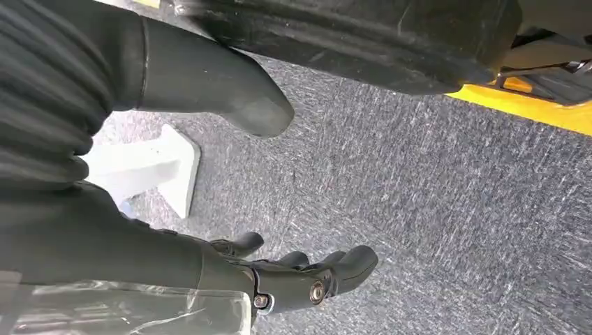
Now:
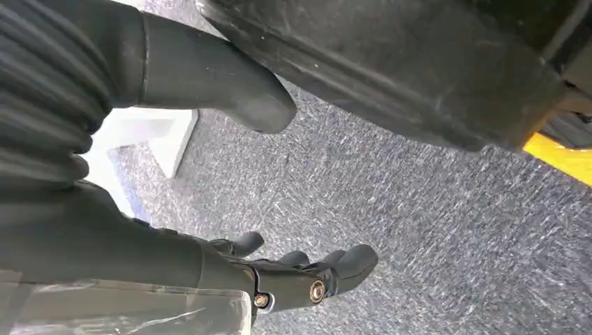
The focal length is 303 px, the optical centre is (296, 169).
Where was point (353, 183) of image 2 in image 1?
[363, 185]
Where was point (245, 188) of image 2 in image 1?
[258, 213]
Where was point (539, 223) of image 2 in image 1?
[556, 185]
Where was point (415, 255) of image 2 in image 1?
[440, 243]
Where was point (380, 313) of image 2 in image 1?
[419, 310]
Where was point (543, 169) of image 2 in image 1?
[547, 132]
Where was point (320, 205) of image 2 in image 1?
[335, 214]
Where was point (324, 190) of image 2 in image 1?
[336, 198]
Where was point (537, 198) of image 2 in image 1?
[548, 161]
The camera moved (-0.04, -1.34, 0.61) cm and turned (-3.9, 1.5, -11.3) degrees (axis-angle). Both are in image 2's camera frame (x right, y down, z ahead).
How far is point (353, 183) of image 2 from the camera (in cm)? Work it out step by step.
Match in image 1: (363, 185)
Lens distortion: small
With the camera's turn undone = (363, 185) rotated by (3.9, -1.5, 11.3) degrees = (352, 176)
Disparity in y = 176 - 183 = -7 px, too small to triangulate
Depth ≈ 62.3 cm
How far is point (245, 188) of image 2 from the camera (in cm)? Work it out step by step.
Match in image 1: (258, 213)
Lens distortion: small
With the camera's turn undone = (258, 213) rotated by (3.9, -1.5, 11.3) degrees = (244, 183)
Disparity in y = 183 - 188 = -5 px, too small to triangulate
Depth ≈ 81.2 cm
